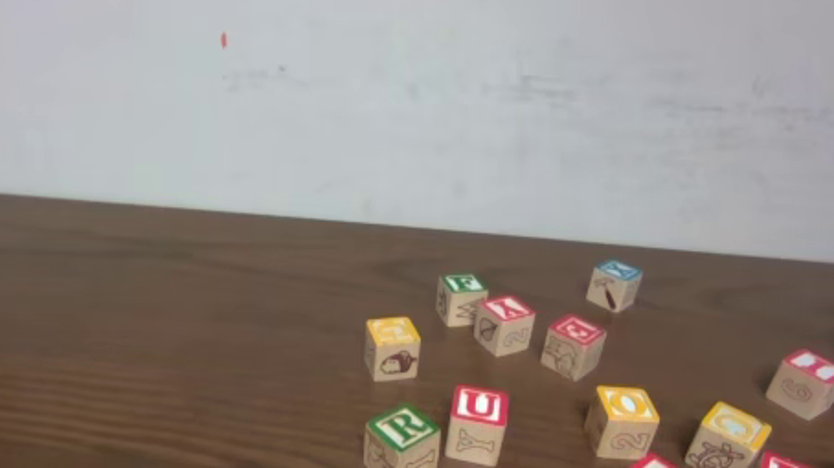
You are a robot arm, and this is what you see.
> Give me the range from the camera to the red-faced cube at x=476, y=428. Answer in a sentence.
From the lens, the red-faced cube at x=476, y=428 is about 32.5 cm away.
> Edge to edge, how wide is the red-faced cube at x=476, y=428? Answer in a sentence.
Measured across, the red-faced cube at x=476, y=428 comes to 2.9 cm.
